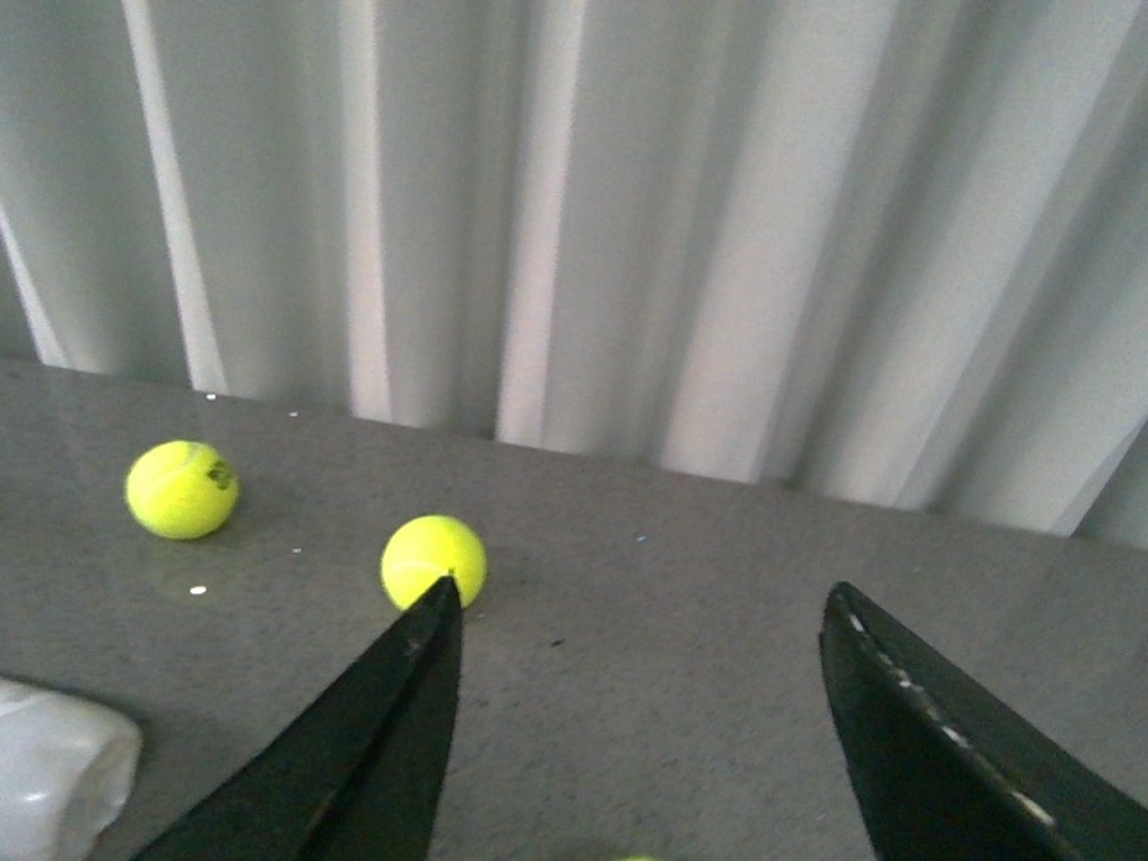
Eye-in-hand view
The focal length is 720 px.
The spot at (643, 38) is 345 mm above the table.
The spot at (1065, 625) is 0 mm above the table.
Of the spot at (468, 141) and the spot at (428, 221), the spot at (428, 221) is lower.
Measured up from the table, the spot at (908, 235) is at 237 mm.
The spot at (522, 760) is 0 mm above the table.
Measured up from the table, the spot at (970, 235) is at 251 mm.
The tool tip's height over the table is 299 mm.
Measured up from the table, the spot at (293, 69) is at 288 mm.
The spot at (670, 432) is 27 mm above the table.
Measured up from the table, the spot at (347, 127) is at 259 mm.
